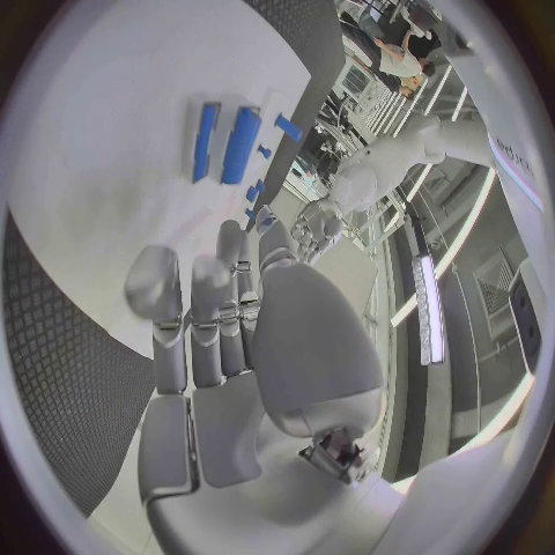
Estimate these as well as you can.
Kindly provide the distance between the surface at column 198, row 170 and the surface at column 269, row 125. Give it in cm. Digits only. 14.8
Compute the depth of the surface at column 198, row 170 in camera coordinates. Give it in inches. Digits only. 4.2
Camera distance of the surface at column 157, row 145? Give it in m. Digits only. 0.068
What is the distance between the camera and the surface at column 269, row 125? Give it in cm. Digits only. 18.8
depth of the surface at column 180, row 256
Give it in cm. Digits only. 17.8
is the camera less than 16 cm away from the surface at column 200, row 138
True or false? True.
